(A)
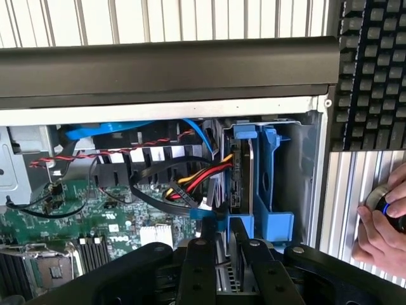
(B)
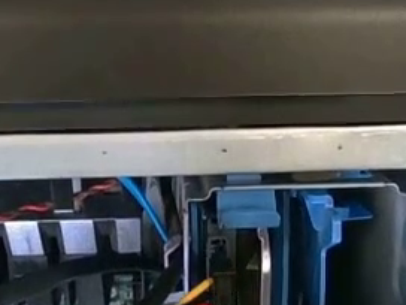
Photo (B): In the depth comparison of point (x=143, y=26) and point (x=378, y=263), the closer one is point (x=143, y=26).
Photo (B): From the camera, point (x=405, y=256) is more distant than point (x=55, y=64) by 6 cm.
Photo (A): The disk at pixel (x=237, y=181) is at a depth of 20 cm.
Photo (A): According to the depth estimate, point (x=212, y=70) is 16 cm from the camera.
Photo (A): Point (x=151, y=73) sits 16 cm from the camera.
